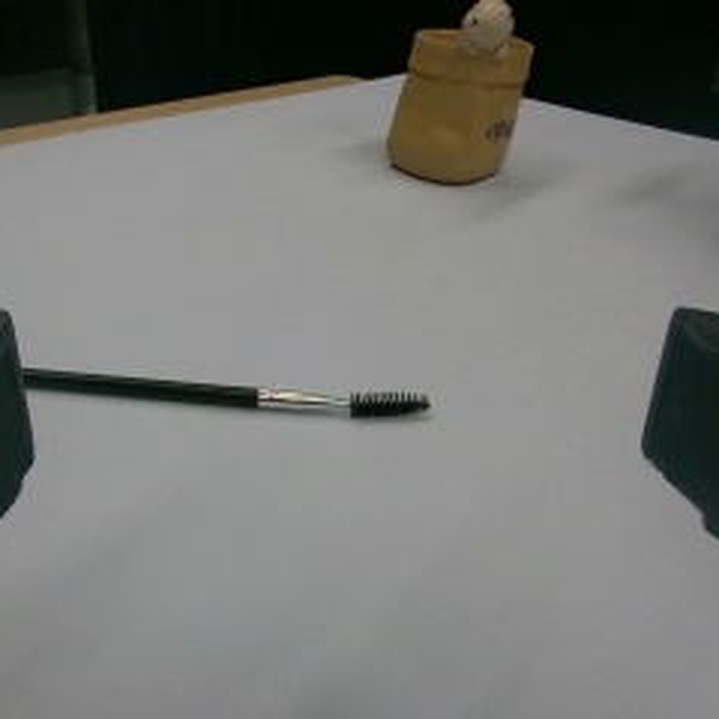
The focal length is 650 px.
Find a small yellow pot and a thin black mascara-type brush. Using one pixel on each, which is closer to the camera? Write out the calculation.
Small yellow pot: pixel (450, 130), depth ≈ 38.5 cm
Thin black mascara-type brush: pixel (372, 405), depth ≈ 21.0 cm
Compare the depths: 21.0 < 38.5
Answer: thin black mascara-type brush
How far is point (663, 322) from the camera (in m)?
0.277
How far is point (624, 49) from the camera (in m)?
0.835
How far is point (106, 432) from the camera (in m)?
0.197
